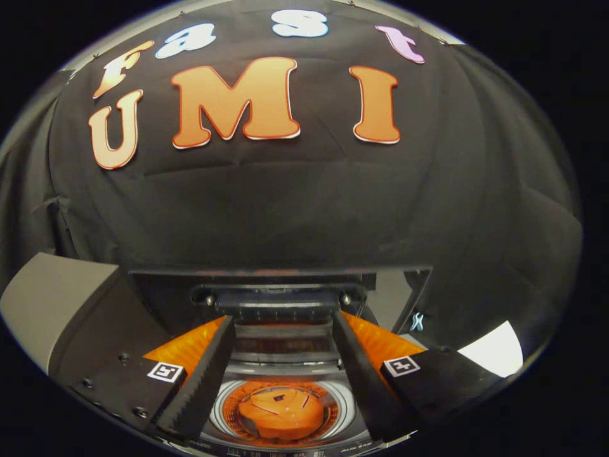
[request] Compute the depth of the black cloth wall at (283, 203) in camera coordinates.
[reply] About 60.8 centimeters
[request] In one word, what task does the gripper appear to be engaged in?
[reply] Grasping
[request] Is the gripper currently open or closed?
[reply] The gripper is open.
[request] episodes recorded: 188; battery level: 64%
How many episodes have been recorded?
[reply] 188 episodes
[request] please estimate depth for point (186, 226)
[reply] About 59.3 centimeters
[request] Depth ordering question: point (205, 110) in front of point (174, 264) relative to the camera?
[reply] Yes
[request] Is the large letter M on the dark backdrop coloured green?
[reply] No, it is orange.
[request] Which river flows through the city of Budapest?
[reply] The Danube
